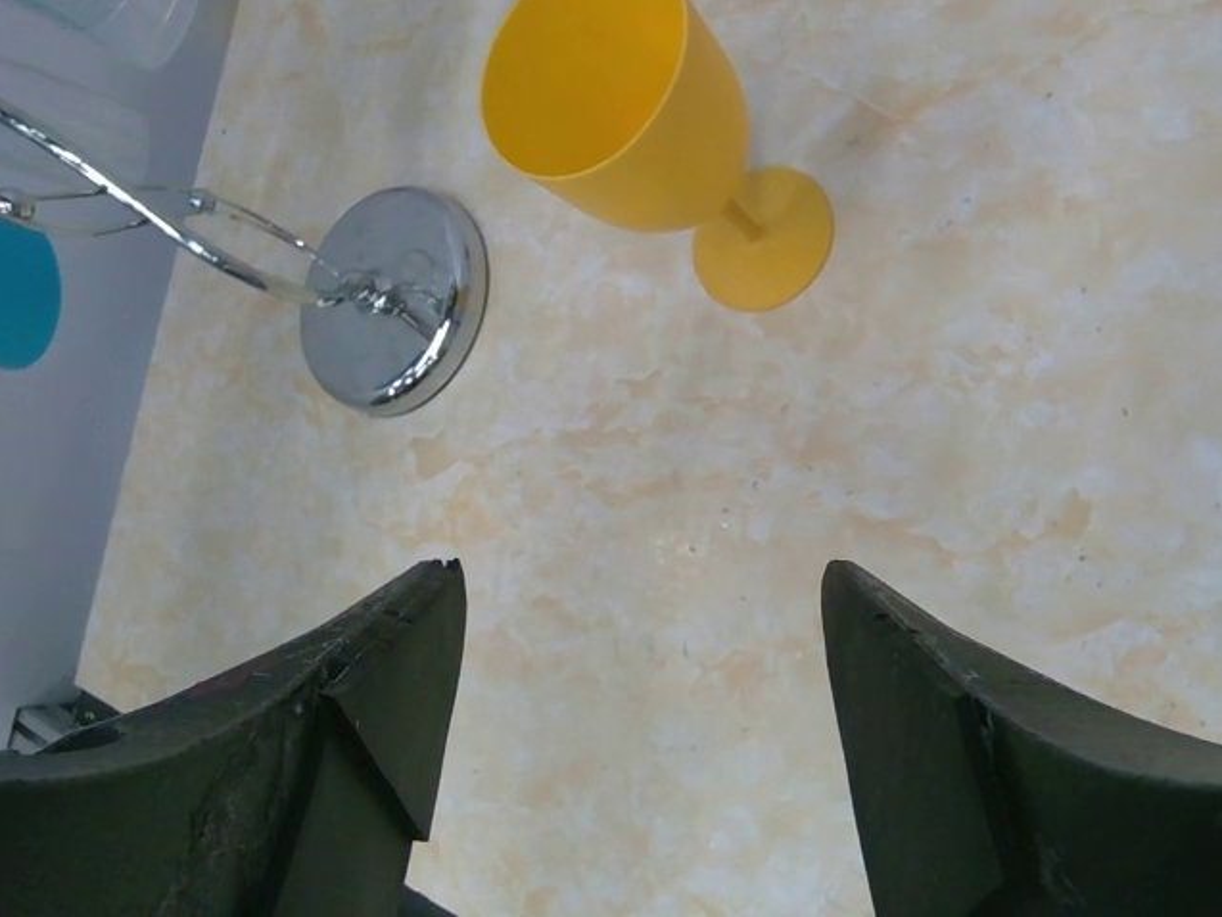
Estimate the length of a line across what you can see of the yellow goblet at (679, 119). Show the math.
True size ≈ 6.9 cm
Opposite edges: (611, 224), (723, 52)
Size in the image = √((723 − 611)² + (224 − 52)²) = 205 px
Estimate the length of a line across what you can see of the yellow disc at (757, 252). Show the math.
True size ≈ 7.4 cm
Opposite edges: (714, 298), (819, 186)
Size in the image = √((819 − 714)² + (298 − 186)²) = 154 px
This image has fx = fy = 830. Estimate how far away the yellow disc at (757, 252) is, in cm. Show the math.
Depth = focal length × true size ÷ size in the image = 830 × 7.4 ÷ 154 = 39.9 cm
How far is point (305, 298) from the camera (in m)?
0.452
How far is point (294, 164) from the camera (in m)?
0.609
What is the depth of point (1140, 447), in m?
0.326
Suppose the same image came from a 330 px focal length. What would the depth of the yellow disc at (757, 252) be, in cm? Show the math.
Depth = focal length × true size ÷ size in the image = 330 × 7.4 ÷ 154 = 15.9 cm
